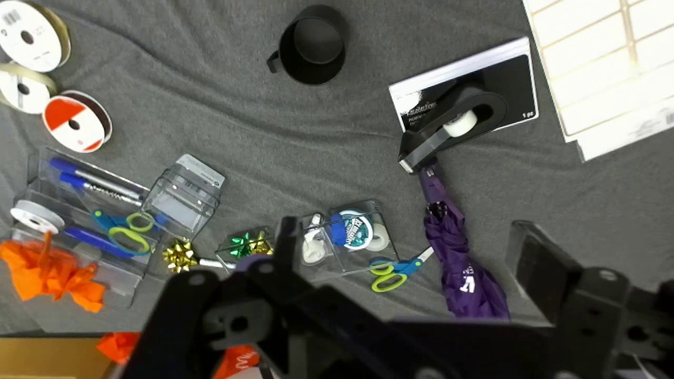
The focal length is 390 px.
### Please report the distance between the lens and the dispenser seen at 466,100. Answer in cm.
51.2 cm

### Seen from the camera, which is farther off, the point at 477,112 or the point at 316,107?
The point at 316,107

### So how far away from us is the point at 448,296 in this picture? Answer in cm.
78.4 cm

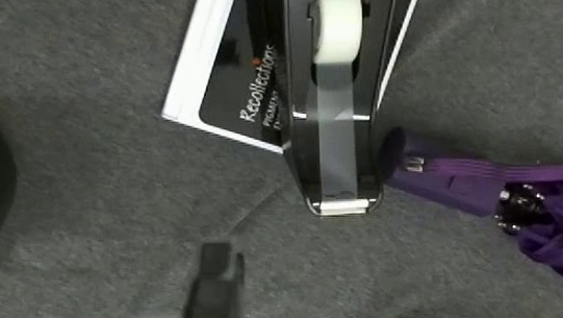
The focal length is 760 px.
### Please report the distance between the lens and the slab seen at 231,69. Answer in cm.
44.5 cm

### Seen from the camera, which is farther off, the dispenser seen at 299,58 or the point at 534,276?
The point at 534,276

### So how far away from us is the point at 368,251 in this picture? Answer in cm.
50.8 cm

